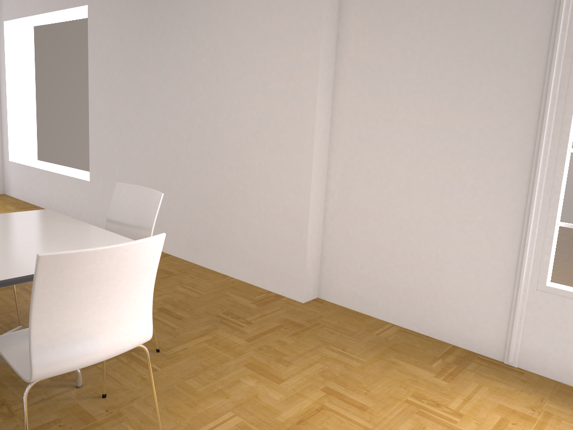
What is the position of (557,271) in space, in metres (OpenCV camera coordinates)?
(1.54, 0.38, 2.82)

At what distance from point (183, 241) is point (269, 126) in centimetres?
152

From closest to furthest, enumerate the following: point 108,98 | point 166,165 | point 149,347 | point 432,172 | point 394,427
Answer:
point 394,427
point 149,347
point 432,172
point 166,165
point 108,98

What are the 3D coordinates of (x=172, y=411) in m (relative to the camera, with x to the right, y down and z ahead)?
(-0.53, 0.97, 2.32)

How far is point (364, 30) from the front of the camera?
3419 millimetres

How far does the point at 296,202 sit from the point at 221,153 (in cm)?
90

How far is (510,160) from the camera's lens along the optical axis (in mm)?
2875

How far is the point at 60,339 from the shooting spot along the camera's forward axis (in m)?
1.70

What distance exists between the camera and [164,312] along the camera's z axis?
3448 mm

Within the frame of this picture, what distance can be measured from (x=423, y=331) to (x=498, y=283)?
0.63m

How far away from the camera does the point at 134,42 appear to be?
489cm

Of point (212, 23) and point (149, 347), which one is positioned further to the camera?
point (212, 23)

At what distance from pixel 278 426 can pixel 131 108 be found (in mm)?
3737

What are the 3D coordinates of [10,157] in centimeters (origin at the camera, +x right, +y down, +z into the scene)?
(-401, -68, 721)

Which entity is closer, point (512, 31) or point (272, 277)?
point (512, 31)

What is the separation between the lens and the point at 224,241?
14.1 ft

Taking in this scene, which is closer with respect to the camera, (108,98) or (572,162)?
(572,162)

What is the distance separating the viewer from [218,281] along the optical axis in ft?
13.6

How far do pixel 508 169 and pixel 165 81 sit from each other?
312cm

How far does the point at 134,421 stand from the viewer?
224 centimetres

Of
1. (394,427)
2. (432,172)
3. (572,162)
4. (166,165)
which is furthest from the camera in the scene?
(166,165)

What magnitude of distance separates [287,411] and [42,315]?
1268 millimetres

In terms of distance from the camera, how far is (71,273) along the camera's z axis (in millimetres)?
1628
